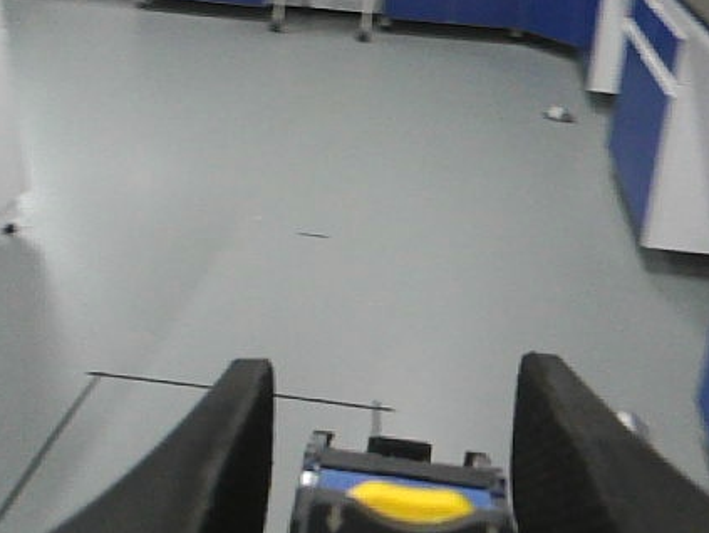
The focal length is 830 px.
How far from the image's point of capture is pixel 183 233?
94.54 inches

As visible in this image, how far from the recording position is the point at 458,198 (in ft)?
8.741

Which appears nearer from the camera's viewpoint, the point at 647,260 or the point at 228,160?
the point at 647,260

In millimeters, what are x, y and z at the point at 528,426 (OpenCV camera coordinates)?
(23, 21, 109)

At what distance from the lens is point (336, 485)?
13.9cm

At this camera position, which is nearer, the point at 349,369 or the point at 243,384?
the point at 243,384

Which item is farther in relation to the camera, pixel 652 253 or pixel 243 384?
pixel 652 253

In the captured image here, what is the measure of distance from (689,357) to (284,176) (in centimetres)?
142.7

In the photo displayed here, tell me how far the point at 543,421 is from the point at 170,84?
3.727m

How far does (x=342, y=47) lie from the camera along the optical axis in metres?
4.347

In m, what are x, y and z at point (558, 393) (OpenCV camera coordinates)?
(0.026, 0.016, 0.105)

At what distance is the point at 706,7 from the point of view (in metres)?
1.864

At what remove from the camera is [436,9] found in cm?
450.5

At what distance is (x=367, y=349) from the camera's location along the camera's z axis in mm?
1925

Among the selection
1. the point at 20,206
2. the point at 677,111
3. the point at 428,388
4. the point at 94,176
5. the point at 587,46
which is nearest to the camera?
the point at 428,388

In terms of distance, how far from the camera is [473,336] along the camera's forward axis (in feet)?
6.499

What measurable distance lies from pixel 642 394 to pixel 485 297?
47.9cm

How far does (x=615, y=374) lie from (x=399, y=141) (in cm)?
149.3

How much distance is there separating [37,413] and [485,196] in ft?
4.989

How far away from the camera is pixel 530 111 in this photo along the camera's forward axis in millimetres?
3478

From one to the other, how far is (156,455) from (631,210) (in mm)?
2486

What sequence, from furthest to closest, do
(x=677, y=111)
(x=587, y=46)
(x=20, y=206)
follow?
(x=587, y=46) > (x=20, y=206) > (x=677, y=111)

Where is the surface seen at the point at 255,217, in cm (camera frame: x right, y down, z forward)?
(-29.8, -15.0, 251.2)
